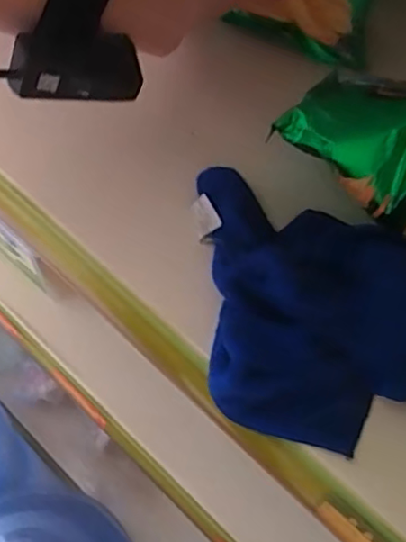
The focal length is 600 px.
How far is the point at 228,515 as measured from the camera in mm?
584

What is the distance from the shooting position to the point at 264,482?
1.973 feet

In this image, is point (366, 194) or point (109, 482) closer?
point (366, 194)

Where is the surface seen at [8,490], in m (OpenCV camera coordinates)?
(-0.244, 0.275, 0.728)

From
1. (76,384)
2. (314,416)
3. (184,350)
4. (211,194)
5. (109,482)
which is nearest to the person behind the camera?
(314,416)

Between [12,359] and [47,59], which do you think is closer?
[47,59]

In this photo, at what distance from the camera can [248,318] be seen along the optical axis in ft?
1.113

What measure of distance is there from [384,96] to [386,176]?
0.044m

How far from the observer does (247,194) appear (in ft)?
1.315

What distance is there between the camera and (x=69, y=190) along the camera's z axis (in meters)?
0.510

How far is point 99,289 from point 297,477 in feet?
0.554

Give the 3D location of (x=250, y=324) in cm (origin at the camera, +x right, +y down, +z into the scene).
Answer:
(2.7, 3.0, 33.6)

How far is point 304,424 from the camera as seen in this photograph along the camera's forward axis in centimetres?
31.8

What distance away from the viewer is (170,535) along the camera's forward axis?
0.873 m

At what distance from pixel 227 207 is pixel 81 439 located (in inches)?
23.64

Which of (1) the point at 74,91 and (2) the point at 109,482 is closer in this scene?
(1) the point at 74,91

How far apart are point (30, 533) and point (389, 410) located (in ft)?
1.699

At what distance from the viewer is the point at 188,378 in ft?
1.175

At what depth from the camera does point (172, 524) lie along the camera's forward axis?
0.875 metres

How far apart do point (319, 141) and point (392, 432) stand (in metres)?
0.168

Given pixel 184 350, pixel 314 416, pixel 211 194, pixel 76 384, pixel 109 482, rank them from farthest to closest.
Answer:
1. pixel 109 482
2. pixel 76 384
3. pixel 211 194
4. pixel 184 350
5. pixel 314 416

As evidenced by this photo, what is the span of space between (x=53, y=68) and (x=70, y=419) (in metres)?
0.650

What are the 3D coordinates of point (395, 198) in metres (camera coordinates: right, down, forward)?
(0.112, -0.042, 0.357)
